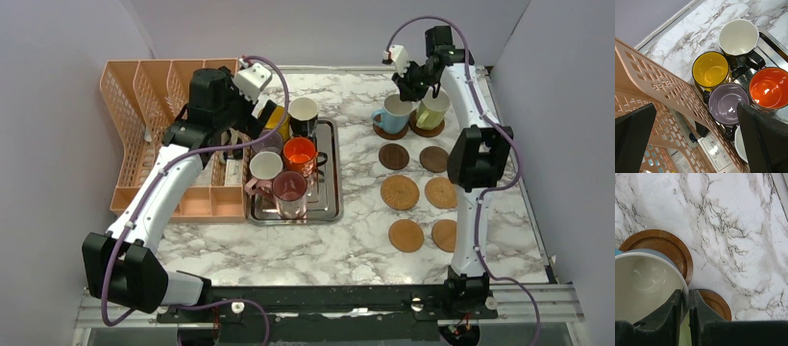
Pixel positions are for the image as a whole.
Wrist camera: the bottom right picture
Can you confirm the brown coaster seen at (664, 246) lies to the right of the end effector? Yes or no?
No
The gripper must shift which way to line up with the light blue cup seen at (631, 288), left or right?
The light blue cup seen at (631, 288)? left.
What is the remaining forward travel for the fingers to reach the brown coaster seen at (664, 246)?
Around 9.0 cm to go.
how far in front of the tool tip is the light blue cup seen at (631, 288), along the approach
It's 2.4 cm.
